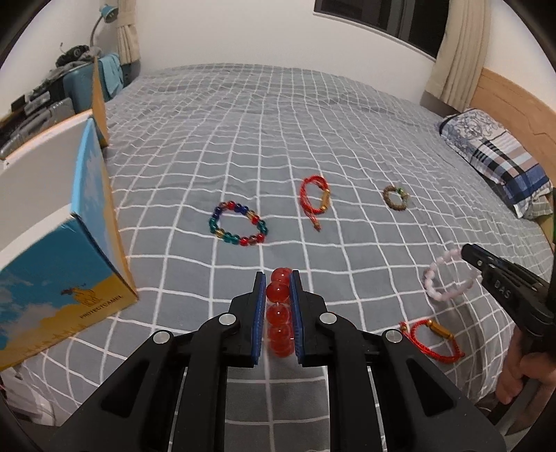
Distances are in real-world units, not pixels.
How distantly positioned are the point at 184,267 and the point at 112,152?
0.346 m

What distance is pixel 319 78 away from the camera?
2.700ft

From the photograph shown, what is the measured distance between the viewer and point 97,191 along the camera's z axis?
0.157m

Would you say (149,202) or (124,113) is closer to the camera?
(149,202)

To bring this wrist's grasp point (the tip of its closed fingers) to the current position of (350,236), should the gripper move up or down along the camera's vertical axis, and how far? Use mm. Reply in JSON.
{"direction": "up", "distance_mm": 26}

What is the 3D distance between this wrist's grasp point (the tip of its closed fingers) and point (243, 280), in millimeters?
77

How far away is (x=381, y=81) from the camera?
2.992 feet

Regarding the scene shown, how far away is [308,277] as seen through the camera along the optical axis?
211 mm

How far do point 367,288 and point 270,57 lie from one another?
1153 mm

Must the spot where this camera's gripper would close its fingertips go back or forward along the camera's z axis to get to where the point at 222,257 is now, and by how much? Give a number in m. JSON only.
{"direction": "forward", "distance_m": 0.083}

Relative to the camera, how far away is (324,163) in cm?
35.6

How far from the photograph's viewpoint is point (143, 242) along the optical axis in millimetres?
201

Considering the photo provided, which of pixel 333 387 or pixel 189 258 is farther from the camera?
pixel 189 258

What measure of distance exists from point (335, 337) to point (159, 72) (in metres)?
1.301

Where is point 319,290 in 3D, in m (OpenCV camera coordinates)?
(0.042, 0.061, 0.203)

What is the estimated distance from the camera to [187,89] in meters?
0.685

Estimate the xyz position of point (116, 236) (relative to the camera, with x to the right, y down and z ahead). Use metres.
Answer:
(-0.171, 0.008, 0.182)

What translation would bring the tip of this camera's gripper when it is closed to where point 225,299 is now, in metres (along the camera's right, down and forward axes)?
(-0.046, 0.029, 0.053)

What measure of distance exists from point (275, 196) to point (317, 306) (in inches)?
8.22

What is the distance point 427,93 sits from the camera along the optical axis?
0.901 metres

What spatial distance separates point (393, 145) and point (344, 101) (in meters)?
0.362

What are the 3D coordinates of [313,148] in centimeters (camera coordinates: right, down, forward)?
(7.5, -16.0, 40.3)

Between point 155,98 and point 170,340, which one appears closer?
point 170,340

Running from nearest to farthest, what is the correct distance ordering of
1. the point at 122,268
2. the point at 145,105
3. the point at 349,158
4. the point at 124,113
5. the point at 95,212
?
1. the point at 95,212
2. the point at 122,268
3. the point at 349,158
4. the point at 124,113
5. the point at 145,105

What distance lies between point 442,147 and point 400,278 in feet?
2.796

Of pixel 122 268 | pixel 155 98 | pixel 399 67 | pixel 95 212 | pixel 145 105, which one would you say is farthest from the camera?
pixel 399 67

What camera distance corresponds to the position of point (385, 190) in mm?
321
